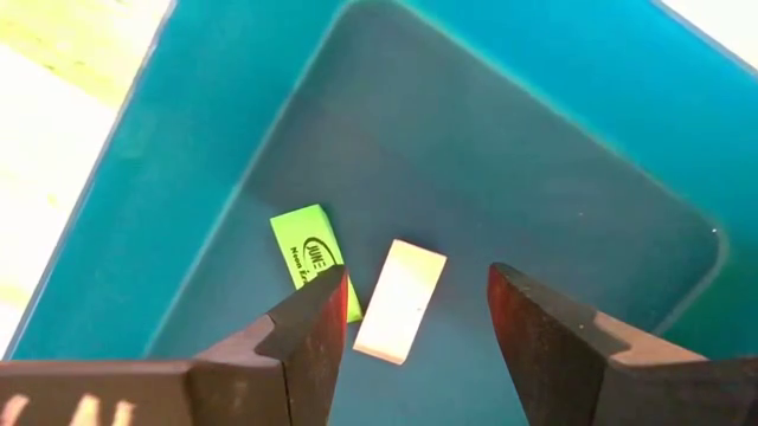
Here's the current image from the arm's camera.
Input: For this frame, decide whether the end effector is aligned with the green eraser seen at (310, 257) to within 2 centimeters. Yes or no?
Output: No.
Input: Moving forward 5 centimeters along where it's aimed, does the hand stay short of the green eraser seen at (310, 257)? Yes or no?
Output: No.
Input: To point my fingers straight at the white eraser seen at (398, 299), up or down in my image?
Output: down
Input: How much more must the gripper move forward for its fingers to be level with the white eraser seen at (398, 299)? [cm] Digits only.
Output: 3
